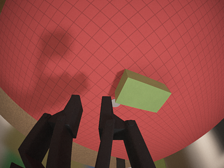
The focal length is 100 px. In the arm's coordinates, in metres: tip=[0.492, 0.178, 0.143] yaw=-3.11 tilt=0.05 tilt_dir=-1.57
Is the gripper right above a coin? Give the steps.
Coin: at (114, 104)
Where the gripper would land: (101, 66)
Error right in the image ~ 0.028 m
Error up in the image ~ -0.089 m
Image right, in the arm's axes = (cos(yaw), sin(yaw)) = (cos(-3.11), sin(-3.11)) = (-1.000, -0.032)
Image up, in the arm's axes = (-sin(yaw), cos(yaw)) = (0.032, -1.000)
Move = error right * image right + error up * image up = 0.028 * (-1.000, -0.032) + (-0.089) * (0.032, -1.000) = (-0.031, 0.088) m
Goal = tip + move = (0.492, 0.178) + (-0.031, 0.088) = (0.461, 0.266) m
Distance to move = sqrt((-0.031)**2 + 0.088**2) = 0.093 m
Lined up (within 0.02 m)? 0.093 >= 0.02, so no
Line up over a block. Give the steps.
Block: at (141, 92)
Where the gripper would land: (101, 66)
Error right in the image ~ 0.072 m
Error up in the image ~ -0.030 m
Image right, in the arm's axes = (cos(yaw), sin(yaw)) = (cos(-3.11), sin(-3.11)) = (-1.000, -0.032)
Image up, in the arm's axes = (-sin(yaw), cos(yaw)) = (0.032, -1.000)
Move = error right * image right + error up * image up = 0.072 * (-1.000, -0.032) + (-0.030) * (0.032, -1.000) = (-0.073, 0.028) m
Goal = tip + move = (0.492, 0.178) + (-0.073, 0.028) = (0.419, 0.206) m
Distance to move = sqrt((-0.073)**2 + 0.028**2) = 0.078 m
Lined up before the move (within 0.02 m)? 0.078 >= 0.02, so no
